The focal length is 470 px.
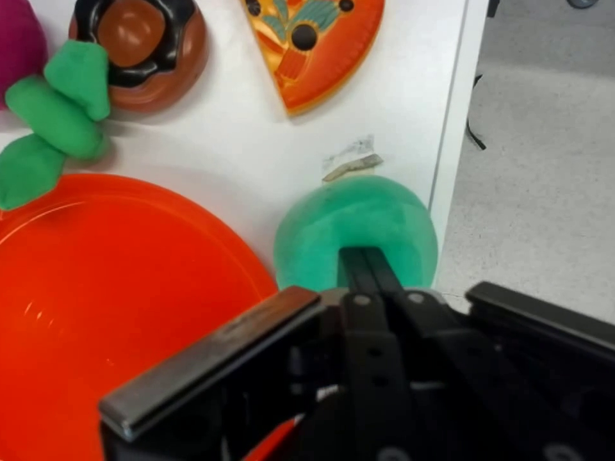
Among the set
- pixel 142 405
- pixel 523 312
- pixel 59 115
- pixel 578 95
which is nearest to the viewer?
pixel 142 405

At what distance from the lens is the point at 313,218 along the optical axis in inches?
7.12

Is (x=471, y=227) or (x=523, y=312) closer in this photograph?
(x=523, y=312)

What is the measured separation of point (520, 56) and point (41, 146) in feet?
3.420

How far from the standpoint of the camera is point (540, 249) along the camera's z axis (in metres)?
1.066

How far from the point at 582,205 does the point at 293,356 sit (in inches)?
43.75

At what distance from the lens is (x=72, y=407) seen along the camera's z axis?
232mm

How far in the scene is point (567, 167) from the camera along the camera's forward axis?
1042 millimetres

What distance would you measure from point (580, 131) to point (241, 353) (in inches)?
44.38

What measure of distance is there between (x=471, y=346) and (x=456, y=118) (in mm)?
144

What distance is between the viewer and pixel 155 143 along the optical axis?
0.224 metres

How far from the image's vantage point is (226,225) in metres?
0.210

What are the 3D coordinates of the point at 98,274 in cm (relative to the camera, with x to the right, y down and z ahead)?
(-10.3, 2.2, 22.6)

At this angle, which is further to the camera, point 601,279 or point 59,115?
point 601,279

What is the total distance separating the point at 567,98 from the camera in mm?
1024

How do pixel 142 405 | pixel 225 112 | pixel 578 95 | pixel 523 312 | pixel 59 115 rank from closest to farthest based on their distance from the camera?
1. pixel 142 405
2. pixel 523 312
3. pixel 59 115
4. pixel 225 112
5. pixel 578 95

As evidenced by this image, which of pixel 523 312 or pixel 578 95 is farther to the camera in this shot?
pixel 578 95

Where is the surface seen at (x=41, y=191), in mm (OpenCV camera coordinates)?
(-115, -17, 198)

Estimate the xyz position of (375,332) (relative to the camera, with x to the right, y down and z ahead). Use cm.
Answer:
(1.5, 2.3, 10.7)

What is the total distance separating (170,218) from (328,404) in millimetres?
150

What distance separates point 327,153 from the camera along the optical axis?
8.81 inches

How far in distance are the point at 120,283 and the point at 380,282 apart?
0.142 m

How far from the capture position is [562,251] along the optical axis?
106.5cm
